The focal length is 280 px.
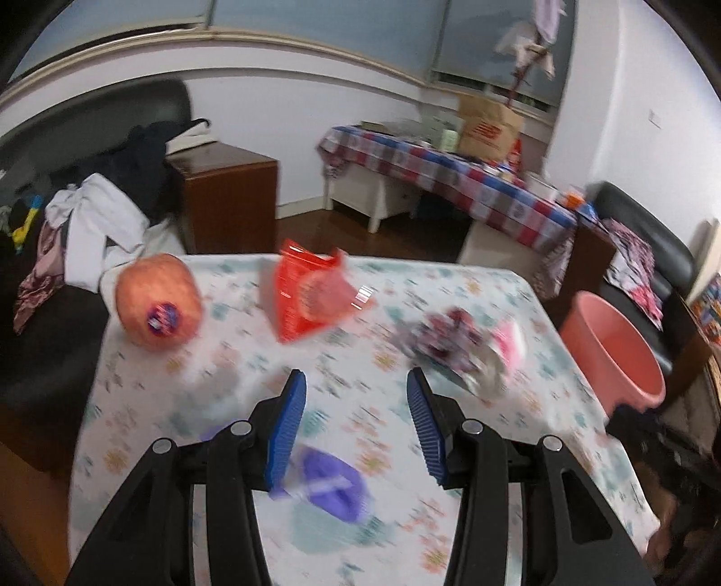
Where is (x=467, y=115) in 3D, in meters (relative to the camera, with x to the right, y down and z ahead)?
(0.572, -1.004, 1.128)

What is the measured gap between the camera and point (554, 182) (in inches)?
45.11

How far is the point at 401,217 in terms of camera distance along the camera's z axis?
5.652 feet

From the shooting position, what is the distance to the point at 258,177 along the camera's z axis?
428mm

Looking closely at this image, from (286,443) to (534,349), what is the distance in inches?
11.90

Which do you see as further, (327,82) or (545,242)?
(327,82)

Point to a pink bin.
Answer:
[613, 356]

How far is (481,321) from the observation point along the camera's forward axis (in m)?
0.297

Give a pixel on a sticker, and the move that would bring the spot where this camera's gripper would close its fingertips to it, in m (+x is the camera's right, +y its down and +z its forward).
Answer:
(163, 320), offset (-0.140, -0.025, 0.033)

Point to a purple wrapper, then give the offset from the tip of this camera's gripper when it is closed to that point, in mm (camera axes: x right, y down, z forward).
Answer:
(331,492), offset (-14, 65, -5)

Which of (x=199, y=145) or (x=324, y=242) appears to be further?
(x=324, y=242)

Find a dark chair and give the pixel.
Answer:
(38, 368)

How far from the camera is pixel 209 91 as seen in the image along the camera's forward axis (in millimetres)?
731

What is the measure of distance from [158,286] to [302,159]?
1396mm

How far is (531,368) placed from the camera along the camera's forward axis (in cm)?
25.4

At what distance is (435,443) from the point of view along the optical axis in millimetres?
75

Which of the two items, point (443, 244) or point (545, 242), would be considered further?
point (443, 244)

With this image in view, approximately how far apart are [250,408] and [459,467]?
0.158 meters

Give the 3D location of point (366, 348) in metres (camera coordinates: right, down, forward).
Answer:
(0.007, 0.037, 0.240)

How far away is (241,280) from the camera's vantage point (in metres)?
0.265

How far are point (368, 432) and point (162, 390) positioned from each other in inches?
6.29

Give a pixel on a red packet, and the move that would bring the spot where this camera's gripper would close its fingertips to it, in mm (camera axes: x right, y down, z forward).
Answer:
(311, 293), offset (-43, -46, 123)
